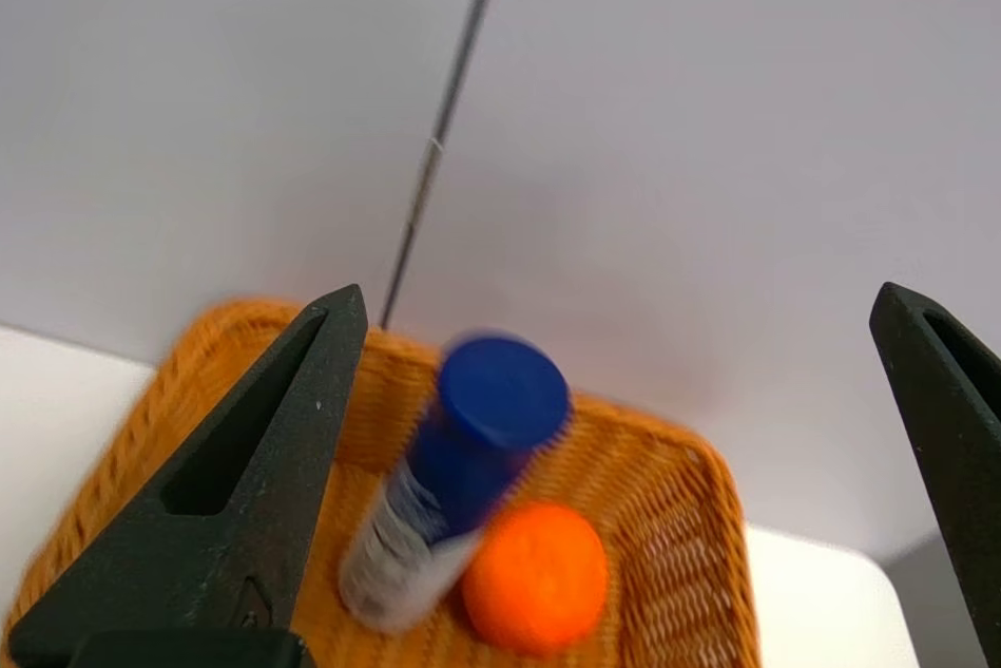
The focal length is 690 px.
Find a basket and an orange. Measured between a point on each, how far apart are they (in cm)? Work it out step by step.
Basket: pixel (679, 541), depth: about 39.0 cm
Orange: pixel (537, 576), depth: about 31.7 cm
Difference in the image plane: about 7.9 cm
Depth difference = 39.0 - 31.7 = 7.3 cm
Straight-line distance = sqrt(difference in the image plane^2 + depth difference^2) = sqrt(7.9^2 + 7.3^2) = 10.8 cm
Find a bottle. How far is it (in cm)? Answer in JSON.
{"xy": [468, 447], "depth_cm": 22.9}
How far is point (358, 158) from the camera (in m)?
0.29
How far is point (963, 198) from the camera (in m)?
0.29
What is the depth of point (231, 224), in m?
0.32
